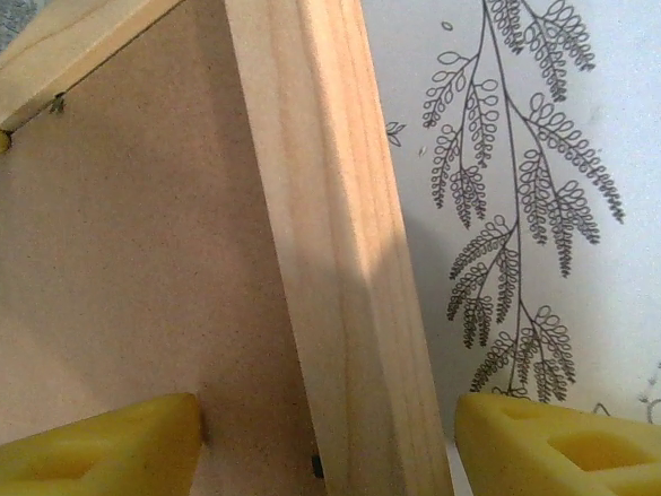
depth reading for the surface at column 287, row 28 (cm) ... 6.6
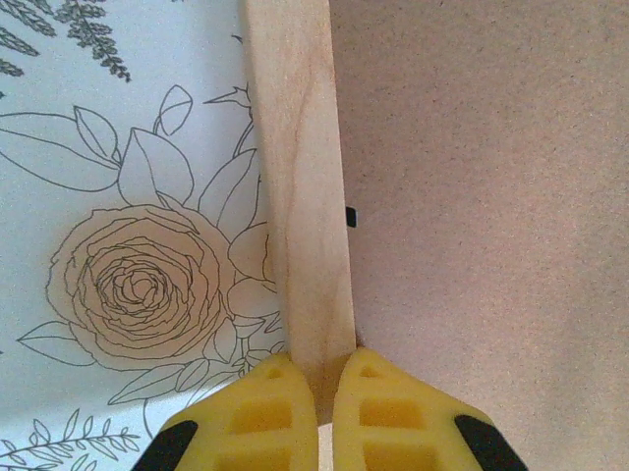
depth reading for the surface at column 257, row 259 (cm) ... 9.2
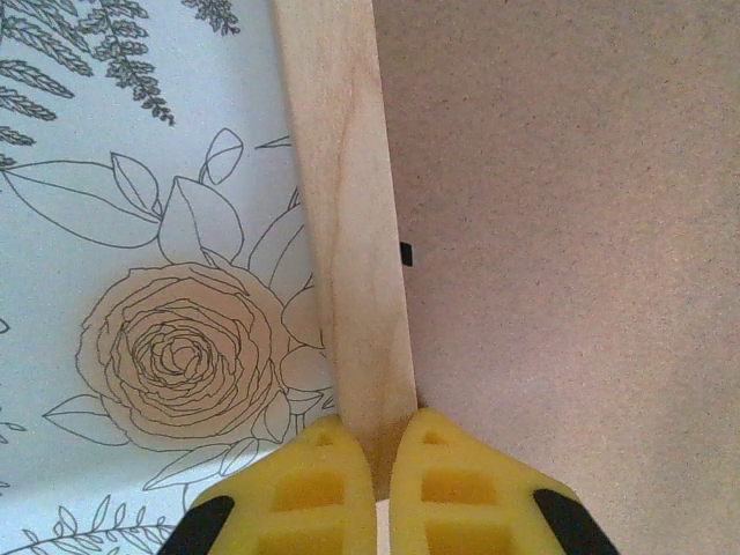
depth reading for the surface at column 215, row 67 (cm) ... 7.9
